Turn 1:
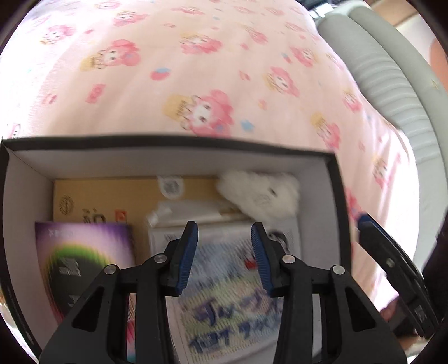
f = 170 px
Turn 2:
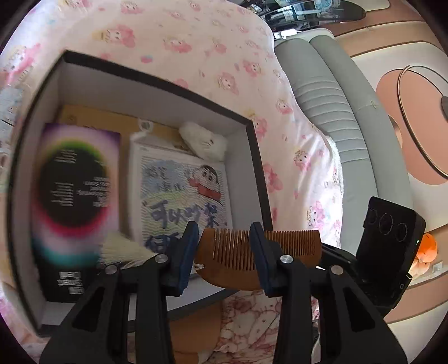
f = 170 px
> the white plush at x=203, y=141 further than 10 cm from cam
yes
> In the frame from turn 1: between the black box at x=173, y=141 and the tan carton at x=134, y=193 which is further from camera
The tan carton is more distant.
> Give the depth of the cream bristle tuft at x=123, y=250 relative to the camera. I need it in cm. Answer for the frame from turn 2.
Roughly 14.0 cm.
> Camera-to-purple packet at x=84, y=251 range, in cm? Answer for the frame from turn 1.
It's roughly 9.4 cm from the lens.
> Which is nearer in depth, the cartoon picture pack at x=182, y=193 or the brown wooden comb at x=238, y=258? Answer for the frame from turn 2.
The brown wooden comb is the nearer one.
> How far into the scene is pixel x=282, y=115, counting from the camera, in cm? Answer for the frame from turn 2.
49.3 cm or so.
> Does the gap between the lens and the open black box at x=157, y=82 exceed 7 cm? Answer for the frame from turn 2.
yes
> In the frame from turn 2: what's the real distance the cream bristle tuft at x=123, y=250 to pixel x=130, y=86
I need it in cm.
That's roughly 16.8 cm.
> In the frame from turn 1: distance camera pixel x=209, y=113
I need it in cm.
It's 20.6 cm away.
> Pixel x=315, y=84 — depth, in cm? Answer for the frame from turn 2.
Looks like 73.6 cm.
